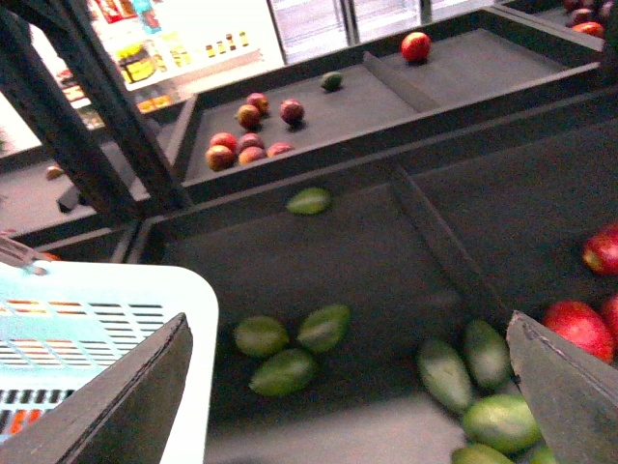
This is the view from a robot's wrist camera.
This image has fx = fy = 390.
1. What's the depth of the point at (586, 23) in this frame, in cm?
113.0 cm
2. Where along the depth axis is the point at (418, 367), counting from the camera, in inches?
19.8 in
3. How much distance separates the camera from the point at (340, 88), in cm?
137.5 cm
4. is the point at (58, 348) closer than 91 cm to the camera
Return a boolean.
true
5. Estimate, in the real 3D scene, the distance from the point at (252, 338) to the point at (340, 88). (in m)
1.068 m
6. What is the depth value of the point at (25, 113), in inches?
28.9 in
